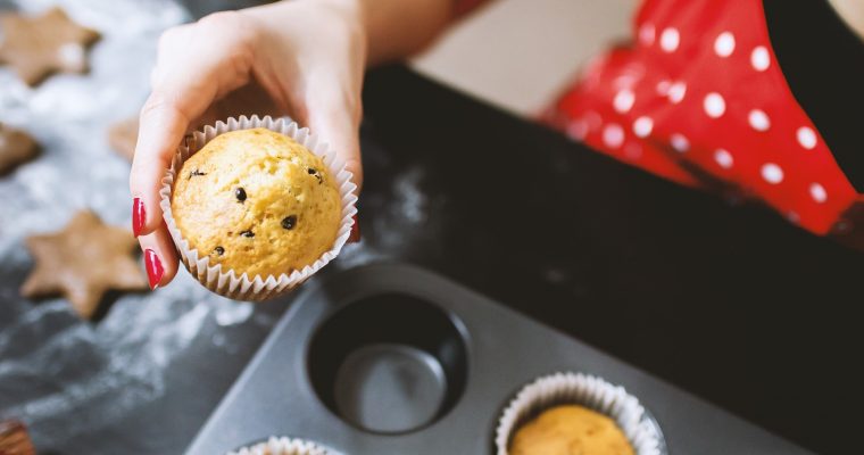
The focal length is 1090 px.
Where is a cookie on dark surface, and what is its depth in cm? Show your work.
Pixel: (83, 263)
Edge pixels: (31, 272), (132, 257)
Size in the image = sqrt((132 - 31)^2 + (272 - 257)^2) = 102 px
Physical size ≈ 4.6 cm
Depth = focal length * physical size / size in the image = 1090 * 4.6 / 102 = 49.2 cm
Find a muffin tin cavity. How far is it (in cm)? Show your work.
Pixel: (389, 363)
Edge pixels: (308, 364), (466, 362)
Size in the image = sqrt((466 - 308)^2 + (364 - 362)^2) = 158 px
Physical size ≈ 6.9 cm
Depth = focal length * physical size / size in the image = 1090 * 6.9 / 158 = 47.6 cm
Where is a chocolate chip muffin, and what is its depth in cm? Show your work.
Pixel: (257, 204)
Edge pixels: (175, 185), (339, 222)
Size in the image = sqrt((339 - 175)^2 + (222 - 185)^2) = 168 px
Physical size ≈ 6.2 cm
Depth = focal length * physical size / size in the image = 1090 * 6.2 / 168 = 40.2 cm
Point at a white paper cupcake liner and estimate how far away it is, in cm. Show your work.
Pixel: (230, 275)
Edge pixels: (207, 287), (309, 134)
Size in the image = sqrt((309 - 207)^2 + (287 - 134)^2) = 184 px
Physical size ≈ 7.0 cm
Depth = focal length * physical size / size in the image = 1090 * 7.0 / 184 = 41.5 cm
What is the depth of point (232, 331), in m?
0.478
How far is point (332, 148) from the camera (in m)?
0.444
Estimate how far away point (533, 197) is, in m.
0.524
